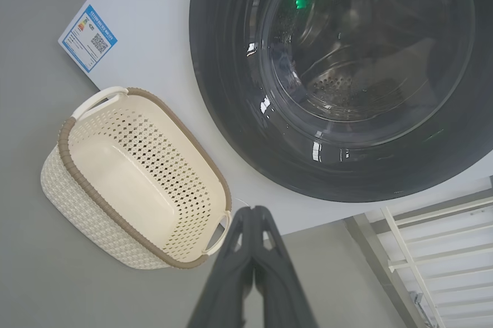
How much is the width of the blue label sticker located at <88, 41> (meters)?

0.071 meters

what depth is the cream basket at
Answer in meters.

0.544 meters

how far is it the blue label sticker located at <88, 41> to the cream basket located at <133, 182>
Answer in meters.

0.267 meters

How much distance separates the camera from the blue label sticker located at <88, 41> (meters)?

0.470 meters

